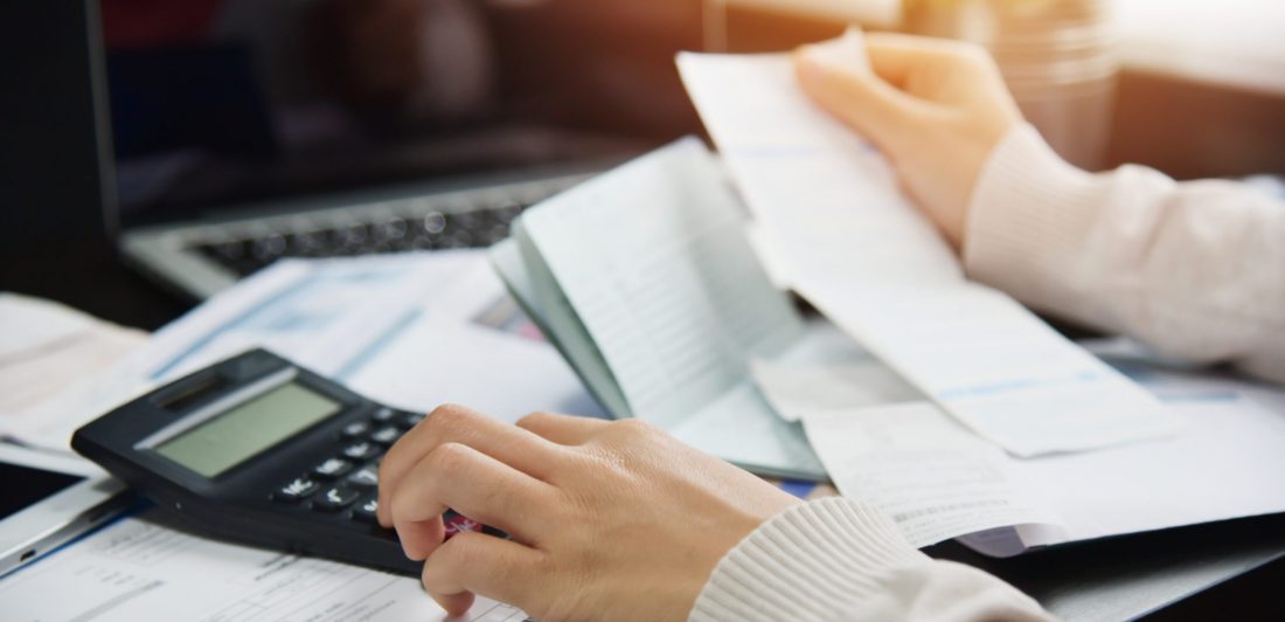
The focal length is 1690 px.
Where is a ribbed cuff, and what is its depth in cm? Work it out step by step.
Location: (1028, 218)
Endpoints: (1014, 296), (1042, 138)
Span in the image = √((1042 - 1014)² + (296 - 138)²) = 160 px
Real span ≈ 7.4 cm
Depth = focal length · real span / span in the image = 1690 · 7.4 / 160 = 78.2 cm
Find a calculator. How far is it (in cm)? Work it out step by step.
Location: (261, 457)
Endpoints: (95, 419), (500, 534)
Span in the image = √((500 - 95)² + (534 - 419)²) = 421 px
Real span ≈ 16.0 cm
Depth = focal length · real span / span in the image = 1690 · 16.0 / 421 = 64.2 cm
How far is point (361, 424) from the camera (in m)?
0.665
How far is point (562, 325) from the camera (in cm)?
68.9
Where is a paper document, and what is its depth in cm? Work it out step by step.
Location: (902, 271)
Endpoints: (679, 63), (1106, 444)
Span in the image = √((1106 - 679)² + (444 - 63)²) = 572 px
Real span ≈ 25.7 cm
Depth = focal length · real span / span in the image = 1690 · 25.7 / 572 = 75.9 cm
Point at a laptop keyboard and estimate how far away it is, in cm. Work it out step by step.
Location: (369, 236)
Endpoints: (200, 251), (526, 206)
Span in the image = √((526 - 200)² + (251 - 206)²) = 329 px
Real span ≈ 18.5 cm
Depth = focal length · real span / span in the image = 1690 · 18.5 / 329 = 95.0 cm
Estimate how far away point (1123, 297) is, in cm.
75.0
